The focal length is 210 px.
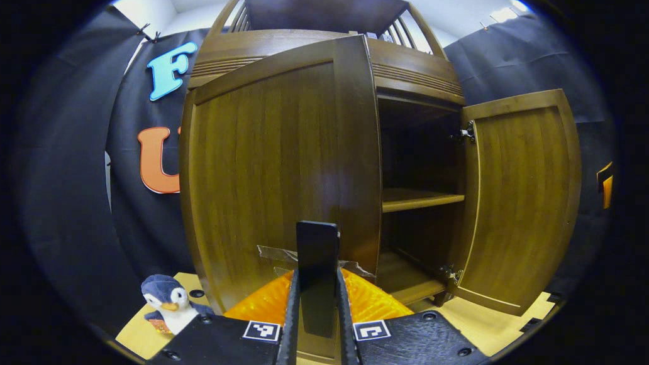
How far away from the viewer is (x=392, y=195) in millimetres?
416

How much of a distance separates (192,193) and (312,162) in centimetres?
18.2

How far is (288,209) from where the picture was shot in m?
0.176

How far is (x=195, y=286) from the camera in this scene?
0.511 metres

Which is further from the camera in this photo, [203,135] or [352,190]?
[203,135]

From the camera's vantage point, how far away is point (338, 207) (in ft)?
0.520

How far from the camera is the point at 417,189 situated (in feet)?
1.633

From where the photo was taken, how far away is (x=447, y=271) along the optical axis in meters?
0.374

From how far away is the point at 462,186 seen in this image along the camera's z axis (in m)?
0.350

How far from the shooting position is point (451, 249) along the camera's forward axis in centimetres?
37.6

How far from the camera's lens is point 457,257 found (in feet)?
1.155

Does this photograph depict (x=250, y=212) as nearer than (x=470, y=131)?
Yes

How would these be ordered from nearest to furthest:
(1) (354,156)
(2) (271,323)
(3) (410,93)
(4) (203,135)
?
(2) (271,323)
(1) (354,156)
(4) (203,135)
(3) (410,93)

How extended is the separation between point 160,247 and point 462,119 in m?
1.055

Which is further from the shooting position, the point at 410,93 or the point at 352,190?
the point at 410,93

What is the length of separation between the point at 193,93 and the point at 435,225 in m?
0.585

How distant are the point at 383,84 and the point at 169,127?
2.396ft

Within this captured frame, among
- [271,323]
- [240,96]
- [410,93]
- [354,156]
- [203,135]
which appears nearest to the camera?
[271,323]

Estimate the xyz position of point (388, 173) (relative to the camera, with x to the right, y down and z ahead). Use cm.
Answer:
(21.3, -3.5, 64.6)

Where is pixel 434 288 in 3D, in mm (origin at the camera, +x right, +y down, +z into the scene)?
(271, 293, 377)

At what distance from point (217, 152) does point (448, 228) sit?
1.574ft

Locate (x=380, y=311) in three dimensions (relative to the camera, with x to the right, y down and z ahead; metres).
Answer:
(0.027, 0.070, 0.075)

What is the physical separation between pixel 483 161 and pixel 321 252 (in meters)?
0.363
